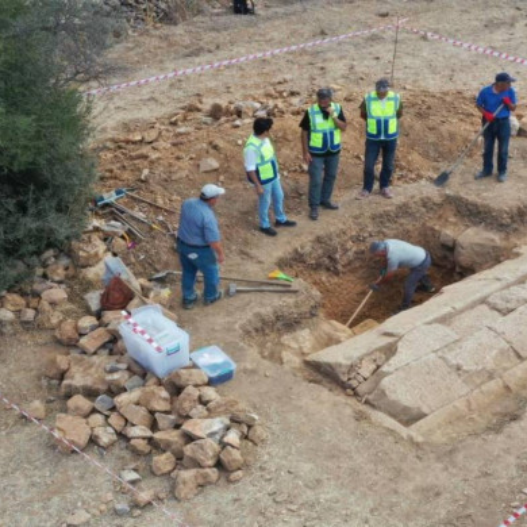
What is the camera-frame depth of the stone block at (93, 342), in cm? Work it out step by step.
Edge pixels: (81, 350), (108, 329)
Physical size across the view ≈ 30.3 cm
Size in the image = √((108 - 81)² + (350 - 329)²) = 34 px
Focal length ≈ 790 px
Depth = focal length · physical size / size in the image = 790 · 30.3 / 34 = 704.0 cm
